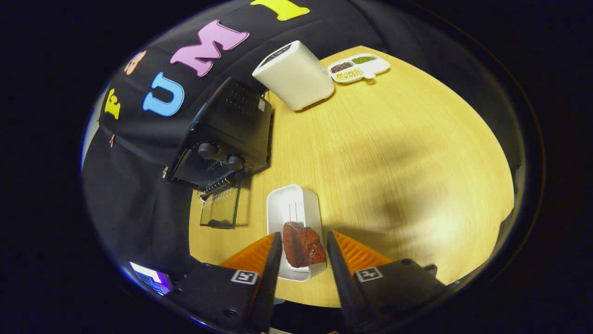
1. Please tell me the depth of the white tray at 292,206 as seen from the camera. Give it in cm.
Somewhere near 25.2 centimeters.
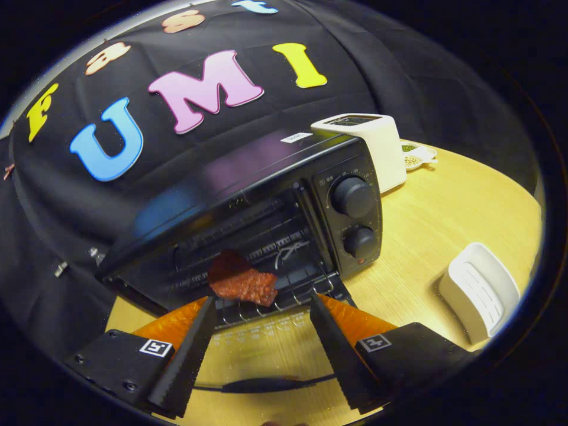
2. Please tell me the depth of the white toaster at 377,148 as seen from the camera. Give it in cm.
Somewhere near 28.3 centimeters.
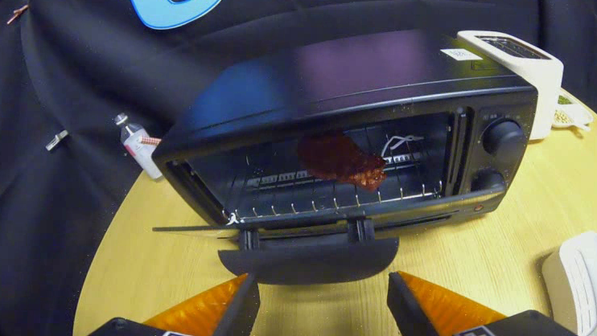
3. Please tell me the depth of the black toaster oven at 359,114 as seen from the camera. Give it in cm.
Somewhere near 15.9 centimeters.
